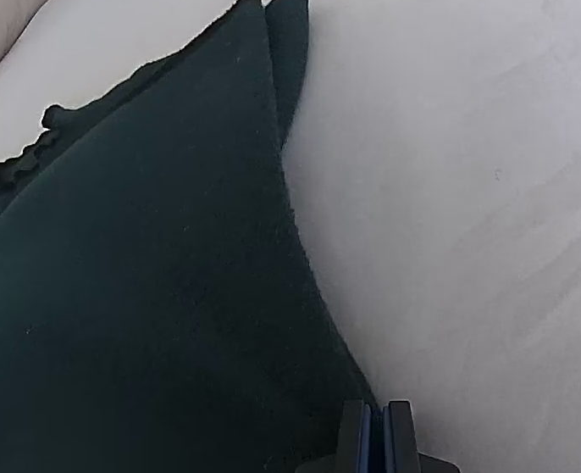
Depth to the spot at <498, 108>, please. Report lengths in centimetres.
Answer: Its depth is about 16.9 centimetres.
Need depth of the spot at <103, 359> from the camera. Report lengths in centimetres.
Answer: The depth is 18.5 centimetres.
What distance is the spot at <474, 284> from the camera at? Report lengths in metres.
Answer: 0.134 metres from the camera.
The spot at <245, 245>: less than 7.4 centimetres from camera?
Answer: no
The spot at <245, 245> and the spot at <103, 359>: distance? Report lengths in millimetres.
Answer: It comes to 70 millimetres.
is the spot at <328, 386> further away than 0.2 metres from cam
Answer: no
